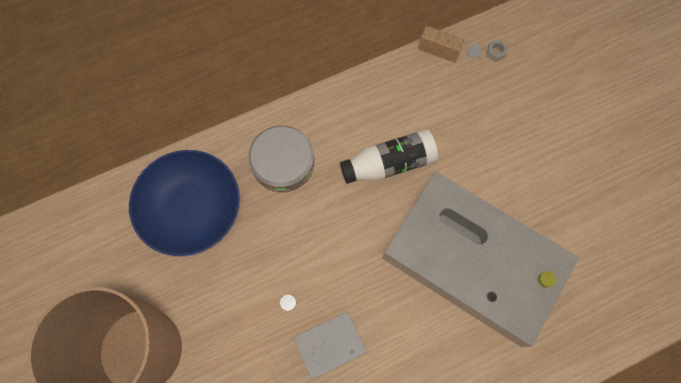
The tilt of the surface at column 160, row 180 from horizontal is 40°.
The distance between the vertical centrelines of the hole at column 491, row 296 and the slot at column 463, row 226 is 9.0cm.
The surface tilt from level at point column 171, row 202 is 0°.
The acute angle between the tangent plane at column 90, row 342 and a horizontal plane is 84°.
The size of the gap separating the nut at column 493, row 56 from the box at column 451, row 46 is 3.8cm.
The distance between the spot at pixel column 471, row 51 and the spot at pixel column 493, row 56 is 3.1cm.
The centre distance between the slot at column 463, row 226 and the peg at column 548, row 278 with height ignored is 11.5cm.
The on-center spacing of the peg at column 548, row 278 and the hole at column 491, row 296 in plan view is 6.9cm.
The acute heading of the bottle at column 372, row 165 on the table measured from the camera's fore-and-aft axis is 71°.
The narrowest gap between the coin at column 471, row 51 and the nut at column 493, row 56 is 0.7cm.
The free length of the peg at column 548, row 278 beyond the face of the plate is 1.0cm.
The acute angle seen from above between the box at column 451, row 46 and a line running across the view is 23°.
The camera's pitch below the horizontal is 73°.
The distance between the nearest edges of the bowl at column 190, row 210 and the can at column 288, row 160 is 2.3cm.
